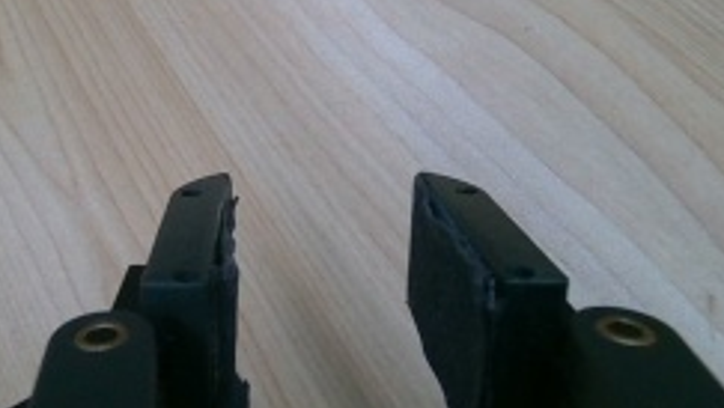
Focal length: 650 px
Q: Distance from camera to the spot at (224, 376): does it exceed 40 mm?
A: yep
Q: how far away is the spot at (412, 84) from the camera in this shot
[millimetres] Tell me briefly.
A: It's about 165 mm away.
Q: what is distance of the spot at (156, 391) to the camera
[millimetres] Tell me briefly.
A: Close to 62 mm.
